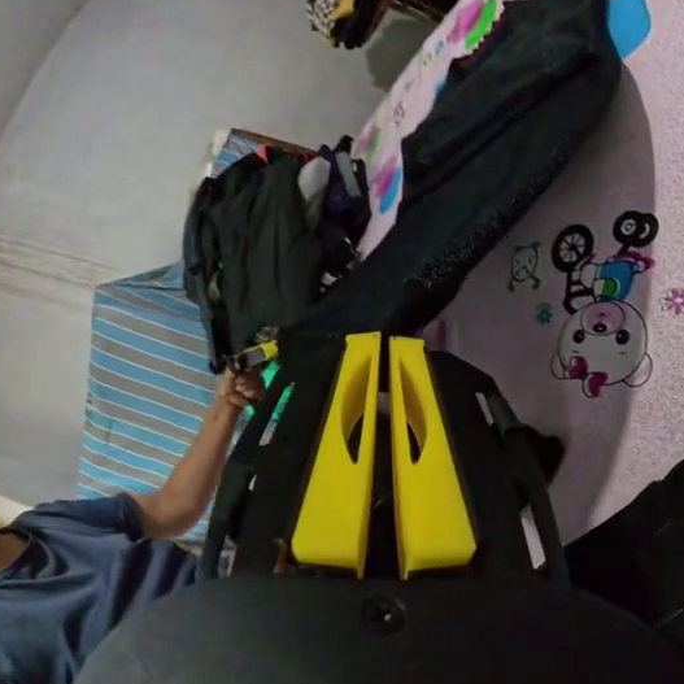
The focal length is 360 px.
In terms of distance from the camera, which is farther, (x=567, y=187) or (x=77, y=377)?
(x=77, y=377)

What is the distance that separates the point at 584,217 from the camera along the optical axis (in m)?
0.360

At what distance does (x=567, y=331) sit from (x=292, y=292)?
0.895 m

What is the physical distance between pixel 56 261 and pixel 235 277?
6.300ft

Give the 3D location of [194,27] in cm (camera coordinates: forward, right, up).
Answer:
(221.6, -130.2, 255.3)

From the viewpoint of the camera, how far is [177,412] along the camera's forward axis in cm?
180.7

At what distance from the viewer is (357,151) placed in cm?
159.5

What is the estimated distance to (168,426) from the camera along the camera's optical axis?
5.907ft

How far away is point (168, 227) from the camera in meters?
2.404

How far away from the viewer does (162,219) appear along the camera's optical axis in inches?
94.05

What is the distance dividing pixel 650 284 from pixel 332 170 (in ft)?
4.025

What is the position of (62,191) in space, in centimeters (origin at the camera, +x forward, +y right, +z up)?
(212.4, -208.7, 107.0)

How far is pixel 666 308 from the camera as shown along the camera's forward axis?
9.83 inches

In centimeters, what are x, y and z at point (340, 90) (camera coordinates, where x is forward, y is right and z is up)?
(266.0, -5.3, 211.9)

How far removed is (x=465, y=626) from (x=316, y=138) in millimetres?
3124

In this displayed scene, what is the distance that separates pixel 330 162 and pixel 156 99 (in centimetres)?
201.6

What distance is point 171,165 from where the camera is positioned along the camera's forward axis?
236.3 centimetres

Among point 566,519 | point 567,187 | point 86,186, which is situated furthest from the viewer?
point 86,186

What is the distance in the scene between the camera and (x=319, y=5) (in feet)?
5.598

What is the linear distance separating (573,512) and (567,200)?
1.224ft

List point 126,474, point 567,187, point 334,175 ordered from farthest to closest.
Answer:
1. point 126,474
2. point 334,175
3. point 567,187

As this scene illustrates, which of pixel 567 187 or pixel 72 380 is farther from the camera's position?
pixel 72 380

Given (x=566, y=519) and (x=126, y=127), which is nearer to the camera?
(x=566, y=519)
